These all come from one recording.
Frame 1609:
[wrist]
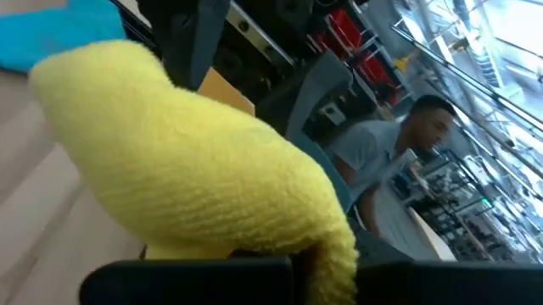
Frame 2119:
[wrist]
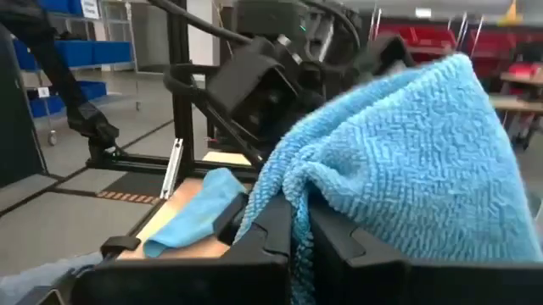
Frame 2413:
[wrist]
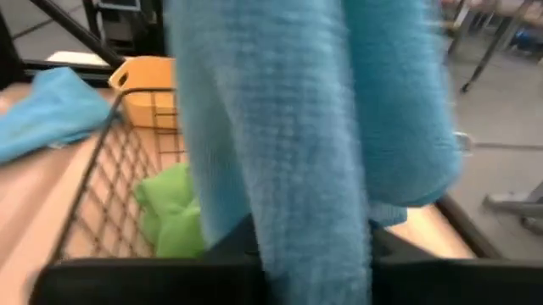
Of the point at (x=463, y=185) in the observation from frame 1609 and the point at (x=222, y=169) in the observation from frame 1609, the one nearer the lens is the point at (x=222, y=169) in the observation from frame 1609.
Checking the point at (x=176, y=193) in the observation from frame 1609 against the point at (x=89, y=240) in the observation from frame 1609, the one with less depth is the point at (x=176, y=193) in the observation from frame 1609.
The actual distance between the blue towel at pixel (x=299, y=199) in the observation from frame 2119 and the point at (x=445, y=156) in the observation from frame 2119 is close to 5.4 cm.
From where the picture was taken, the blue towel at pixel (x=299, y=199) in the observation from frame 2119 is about 9.3 cm away.
